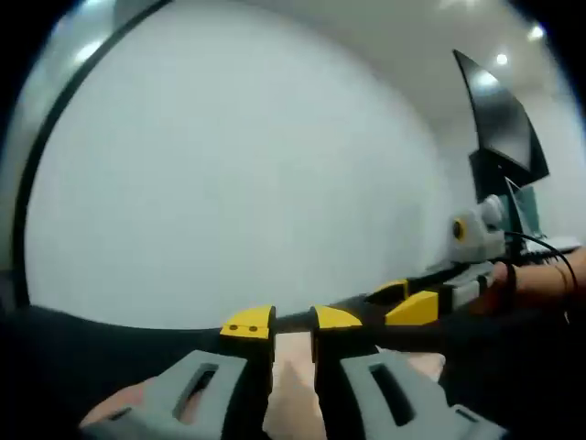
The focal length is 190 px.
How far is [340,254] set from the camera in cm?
66.1

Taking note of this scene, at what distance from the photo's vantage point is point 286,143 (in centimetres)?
60.3

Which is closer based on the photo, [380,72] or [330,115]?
[330,115]

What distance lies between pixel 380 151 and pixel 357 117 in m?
0.219

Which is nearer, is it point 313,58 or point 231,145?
point 231,145

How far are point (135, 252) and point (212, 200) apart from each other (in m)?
0.240

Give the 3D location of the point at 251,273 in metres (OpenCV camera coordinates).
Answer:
(-0.121, 0.136, 0.482)

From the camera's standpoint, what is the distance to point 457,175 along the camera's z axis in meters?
1.442

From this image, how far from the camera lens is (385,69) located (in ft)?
4.003

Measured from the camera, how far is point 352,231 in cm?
71.2

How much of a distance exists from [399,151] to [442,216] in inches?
33.89

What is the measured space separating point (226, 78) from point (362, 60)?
1341 millimetres

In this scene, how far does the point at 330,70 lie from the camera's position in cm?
85.0

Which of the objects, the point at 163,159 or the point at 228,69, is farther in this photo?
the point at 228,69

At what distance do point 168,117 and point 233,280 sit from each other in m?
0.485

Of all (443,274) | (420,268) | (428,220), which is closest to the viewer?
(443,274)

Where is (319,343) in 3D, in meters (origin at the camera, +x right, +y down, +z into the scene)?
(0.009, 0.052, 0.070)

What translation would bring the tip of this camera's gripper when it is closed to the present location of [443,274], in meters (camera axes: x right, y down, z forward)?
(0.192, 0.019, 0.069)

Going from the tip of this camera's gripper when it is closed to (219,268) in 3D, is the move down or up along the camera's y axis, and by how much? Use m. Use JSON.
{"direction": "down", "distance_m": 0.064}

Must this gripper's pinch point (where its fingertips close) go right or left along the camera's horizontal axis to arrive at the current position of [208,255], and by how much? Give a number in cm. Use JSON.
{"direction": "left", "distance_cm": 21.3}

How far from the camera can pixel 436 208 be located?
4.391 ft

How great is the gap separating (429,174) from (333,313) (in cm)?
177.1

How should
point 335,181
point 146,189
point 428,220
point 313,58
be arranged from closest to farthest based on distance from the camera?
point 146,189
point 335,181
point 313,58
point 428,220

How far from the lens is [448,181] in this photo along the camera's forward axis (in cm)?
155.3

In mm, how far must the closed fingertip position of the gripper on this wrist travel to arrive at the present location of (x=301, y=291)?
462

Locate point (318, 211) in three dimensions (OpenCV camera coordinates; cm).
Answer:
(6.6, -3.2, 63.2)

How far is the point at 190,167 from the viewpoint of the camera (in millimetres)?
428
